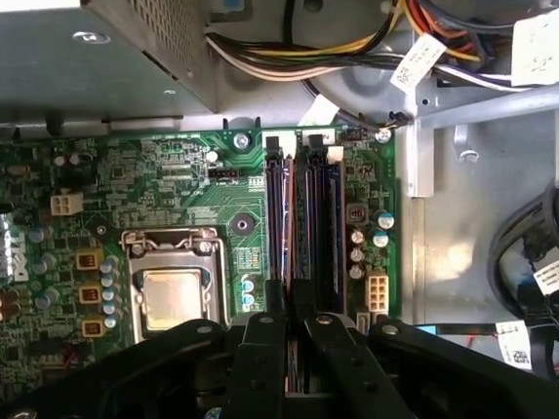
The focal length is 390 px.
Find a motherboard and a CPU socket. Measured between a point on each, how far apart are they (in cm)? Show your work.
Motherboard: at (92, 244), depth ≈ 20.4 cm
CPU socket: at (178, 268), depth ≈ 20.0 cm
Difference across the image ≈ 4.8 cm
Depth difference = 20.4 − 20.0 = 0.4 cm
Total distance = √(difference across the image² + depth difference²) = √(4.8² + 0.4²) = 4.8 cm
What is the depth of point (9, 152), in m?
0.201
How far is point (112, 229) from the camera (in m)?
0.203
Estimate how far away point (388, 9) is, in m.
0.175
